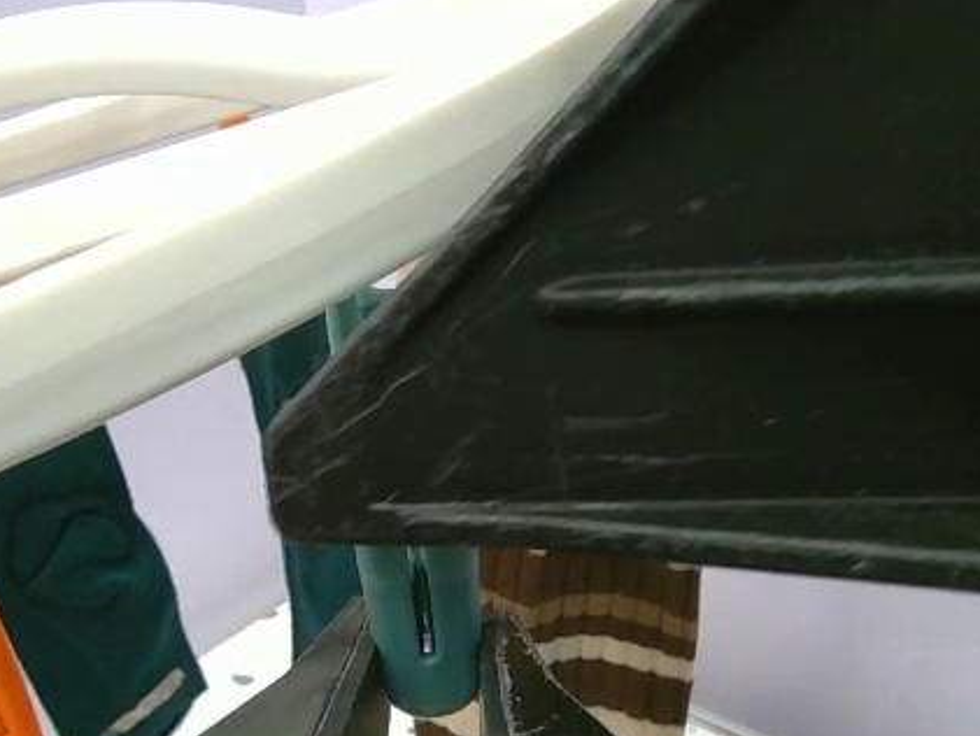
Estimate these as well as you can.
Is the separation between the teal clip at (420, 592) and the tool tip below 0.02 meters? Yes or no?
no

